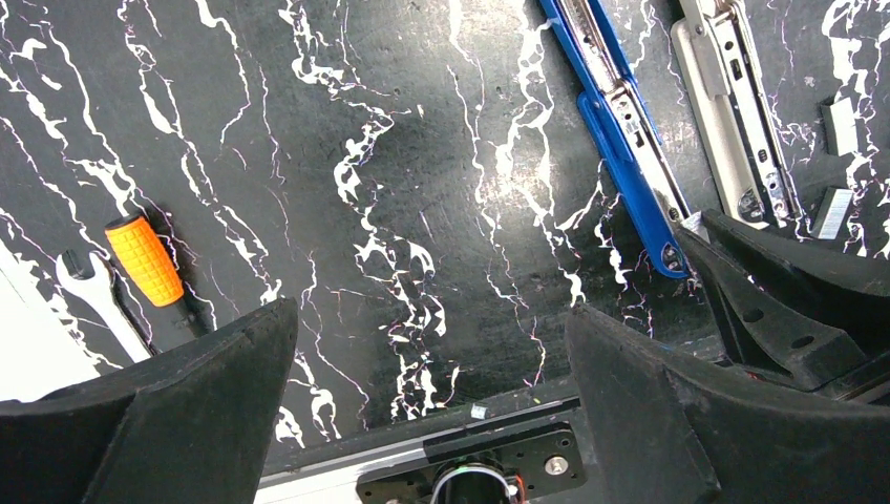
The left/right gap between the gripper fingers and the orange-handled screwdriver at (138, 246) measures 19.4 cm left.
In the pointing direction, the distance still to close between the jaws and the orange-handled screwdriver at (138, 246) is 11.2 cm.
